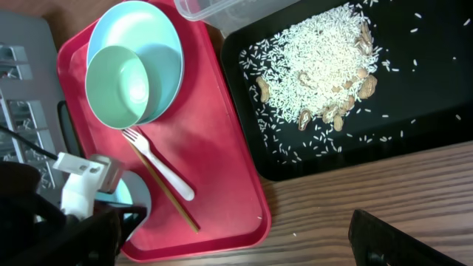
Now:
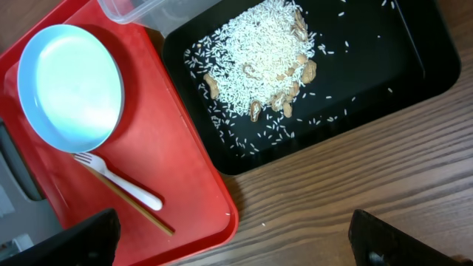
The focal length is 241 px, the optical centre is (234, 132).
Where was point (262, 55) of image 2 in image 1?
[320, 65]
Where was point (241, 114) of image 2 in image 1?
[288, 121]
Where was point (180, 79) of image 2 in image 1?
[234, 78]
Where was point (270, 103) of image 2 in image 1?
[320, 114]
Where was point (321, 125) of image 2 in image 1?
[372, 143]
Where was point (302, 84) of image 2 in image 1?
[358, 99]
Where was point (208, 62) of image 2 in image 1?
[263, 65]
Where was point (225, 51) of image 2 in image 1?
[282, 56]
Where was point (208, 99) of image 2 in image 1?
[258, 102]
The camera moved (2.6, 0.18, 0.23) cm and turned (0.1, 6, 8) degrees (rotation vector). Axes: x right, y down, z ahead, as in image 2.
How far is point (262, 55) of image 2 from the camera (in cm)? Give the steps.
Same point in image 1: (320, 65)
Lens distortion: small
With the camera's turn undone = (320, 65) rotated by (-0.1, -6, -8) degrees = (283, 58)
Shift in x = 283 − 262 = 21 px
Pixels from centre = 283 − 234 = 49 px
Depth = (focal length × move right − pixels from centre × move ahead) / shift = (241 × 2.6 − 49 × 0.23) / 21 = (626.6 − 11.27) / 21 = 615.33 / 21 = 29.3 cm
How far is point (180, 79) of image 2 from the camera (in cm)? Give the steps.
Same point in image 1: (234, 78)
Lens distortion: small
With the camera's turn undone = (234, 78) rotated by (-0.1, -6, -8) degrees = (201, 80)
Shift in x = 201 − 180 = 21 px
Pixels from centre = 201 − 234 = -33 px
Depth = (focal length × move right − pixels from centre × move ahead) / shift = (241 × 2.6 − (-33) × 0.23) / 21 = (626.6 − (-7.59)) / 21 = 634.19 / 21 = 30.2 cm
